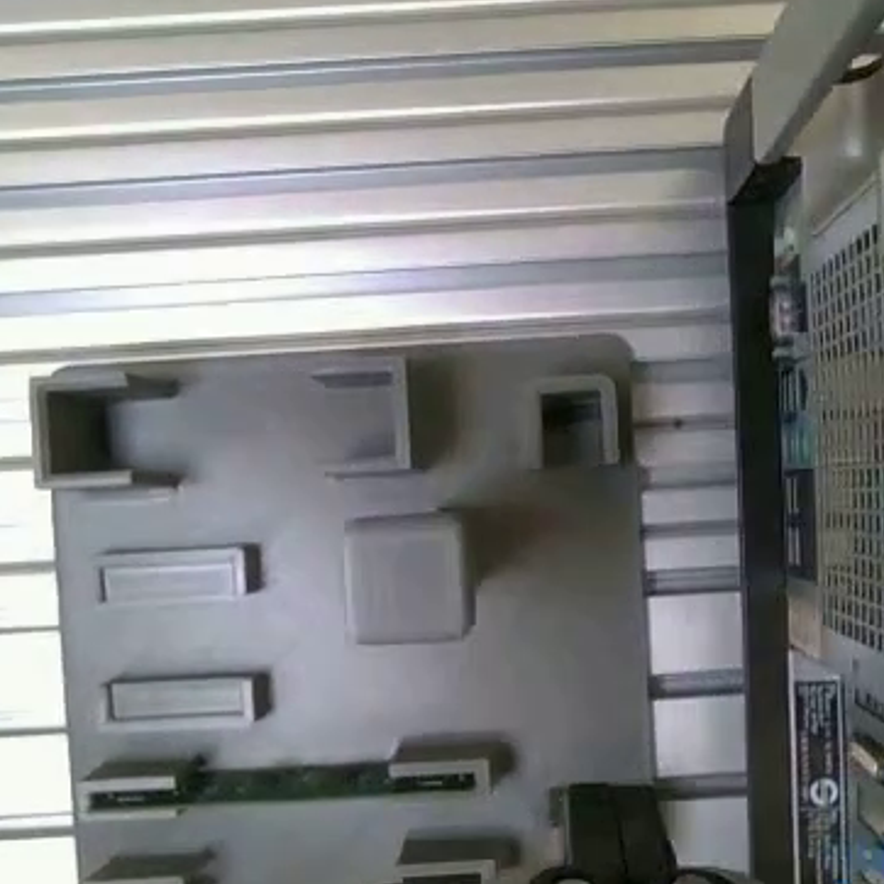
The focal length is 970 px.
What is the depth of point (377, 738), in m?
0.36
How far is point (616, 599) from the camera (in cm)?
36.0
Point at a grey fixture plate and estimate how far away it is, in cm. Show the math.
Location: (543, 680)
Edges: (65, 646), (643, 607)
Span in pixels = √((643 - 65)² + (646 - 607)²) = 579 px
Physical span ≈ 21.6 cm
Depth = focal length · physical span / span in pixels = 970 · 21.6 / 579 = 36.2 cm
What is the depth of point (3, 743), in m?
0.36
